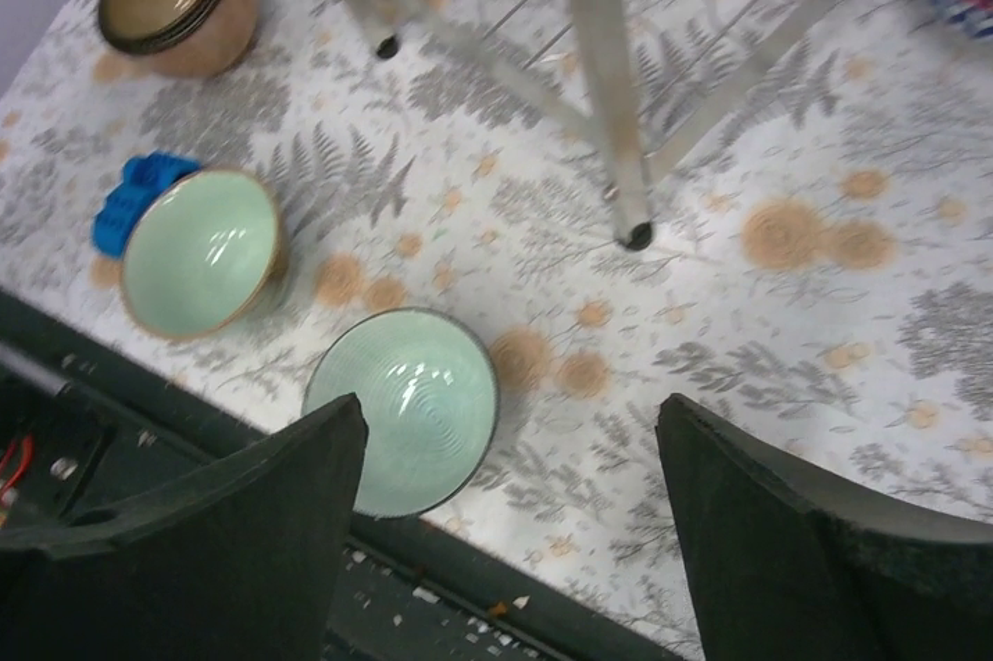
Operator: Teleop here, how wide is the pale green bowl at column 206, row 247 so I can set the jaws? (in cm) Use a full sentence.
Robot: The physical width of the pale green bowl at column 206, row 247 comes out to 11.1 centimetres.
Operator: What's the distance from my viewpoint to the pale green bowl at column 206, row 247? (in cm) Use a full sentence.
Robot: From the viewpoint of this photo, the pale green bowl at column 206, row 247 is 42.3 centimetres away.
